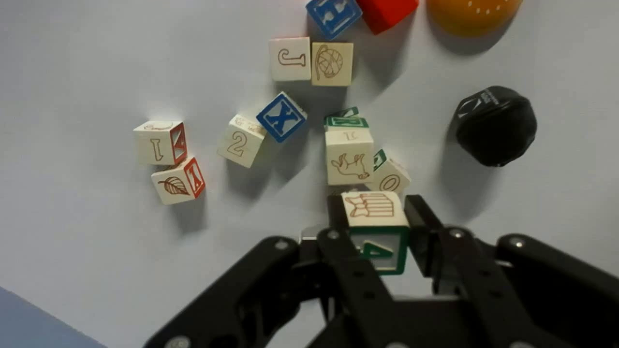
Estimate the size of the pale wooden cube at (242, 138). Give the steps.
Actual size ≈ 3.8 cm
Endpoints: (232, 161), (251, 120)
Apparent size = √((251 − 232)² + (161 − 120)²) = 45 px
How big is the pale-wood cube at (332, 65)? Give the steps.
Actual size ≈ 3.0 cm
Endpoints: (332, 42), (332, 86)
Apparent size = 86 − 42 = 44 px
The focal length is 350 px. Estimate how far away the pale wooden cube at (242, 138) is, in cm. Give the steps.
Depth = focal length × actual size ÷ apparent size = 350 × 3.8 ÷ 45 = 29.6 cm
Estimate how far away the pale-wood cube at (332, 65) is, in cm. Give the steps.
Depth = focal length × actual size ÷ apparent size = 350 × 3.0 ÷ 44 = 23.9 cm
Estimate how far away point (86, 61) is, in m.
0.296
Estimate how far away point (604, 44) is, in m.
0.278
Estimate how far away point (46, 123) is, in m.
0.318
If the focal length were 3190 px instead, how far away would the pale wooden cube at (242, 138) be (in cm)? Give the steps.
Depth = focal length × actual size ÷ apparent size = 3190 × 3.8 ÷ 45 = 269.4 cm
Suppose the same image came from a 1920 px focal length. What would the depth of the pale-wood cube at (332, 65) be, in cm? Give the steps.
Depth = focal length × actual size ÷ apparent size = 1920 × 3.0 ÷ 44 = 130.9 cm
